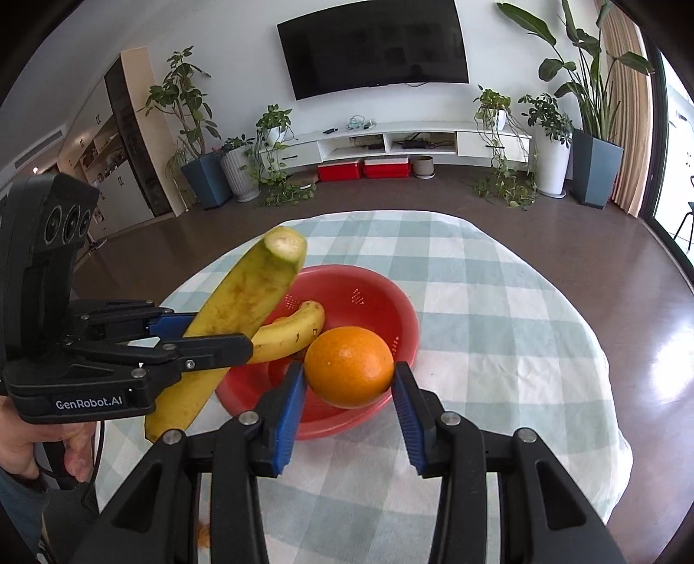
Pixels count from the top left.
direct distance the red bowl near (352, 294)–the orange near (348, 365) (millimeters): 192
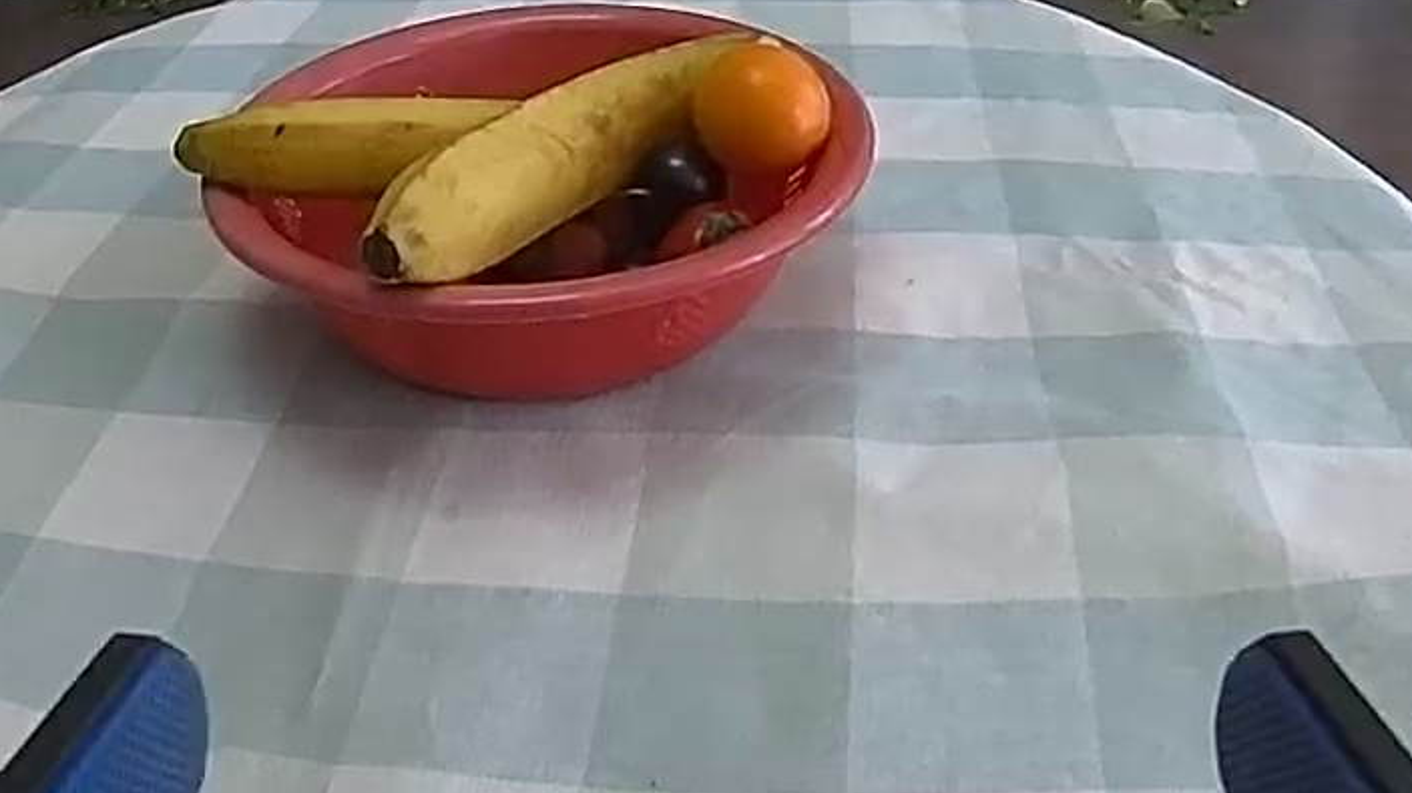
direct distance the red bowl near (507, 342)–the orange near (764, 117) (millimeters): 94
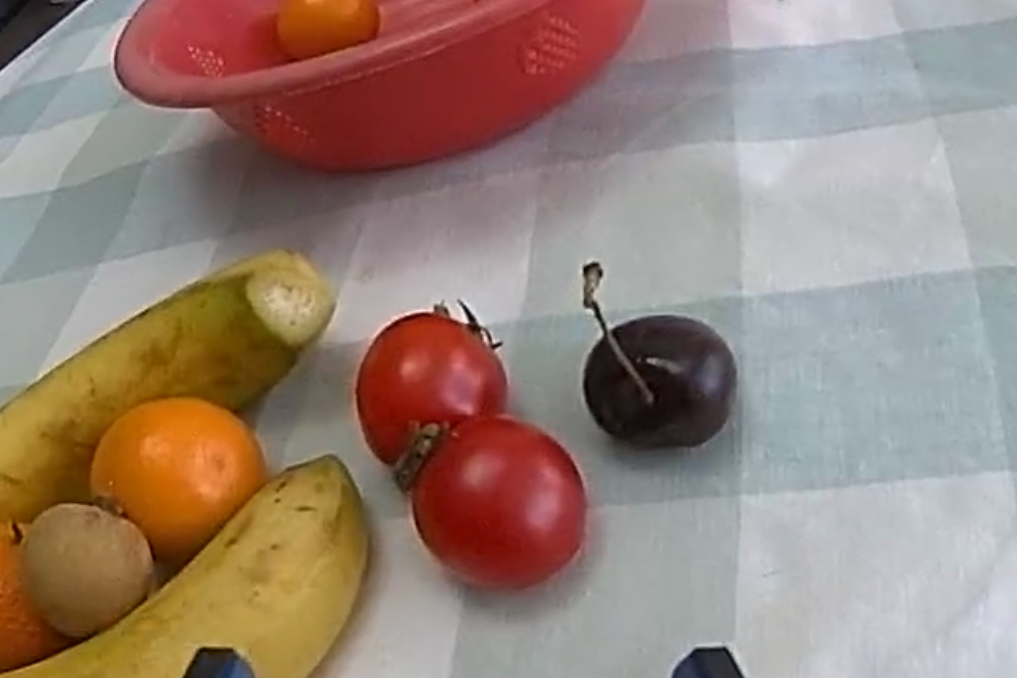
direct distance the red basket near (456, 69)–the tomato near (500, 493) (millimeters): 116
